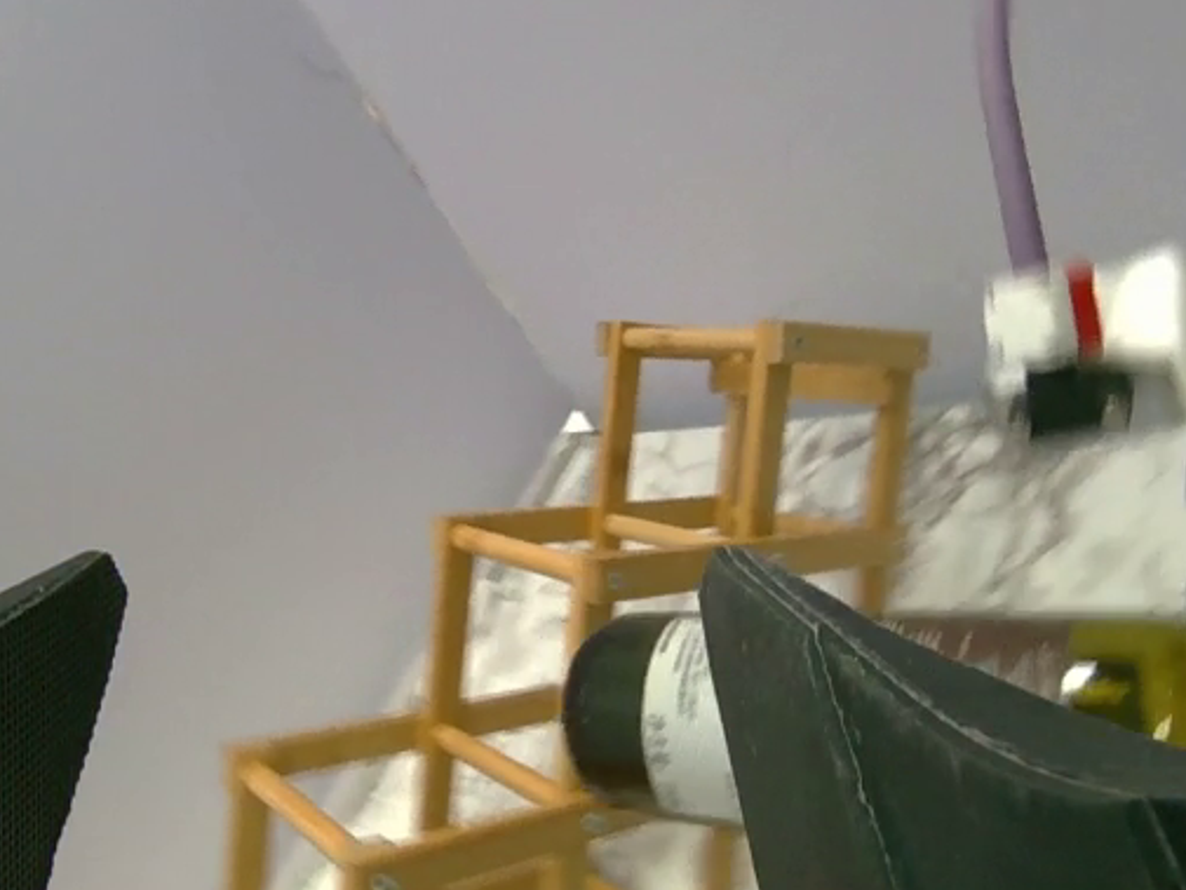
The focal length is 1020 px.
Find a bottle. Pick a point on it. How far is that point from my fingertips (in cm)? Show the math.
Where the fingertips would meet: pixel (408, 573), depth ≈ 14.9 cm
Bottle: pixel (637, 700), depth ≈ 33.4 cm
Ahead = object depth − fingertip depth = 33.4 − 14.9 = 18.5 cm
Right of the fingertips ≈ 6.6 cm
Down from the fingertips ≈ 6.5 cm
Total distance = √(ahead² + right² + down²) = √(18.5² + 6.6² + 6.5²) = 20.7 cm
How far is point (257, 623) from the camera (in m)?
0.77
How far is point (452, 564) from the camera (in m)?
0.51
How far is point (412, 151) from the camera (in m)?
0.88
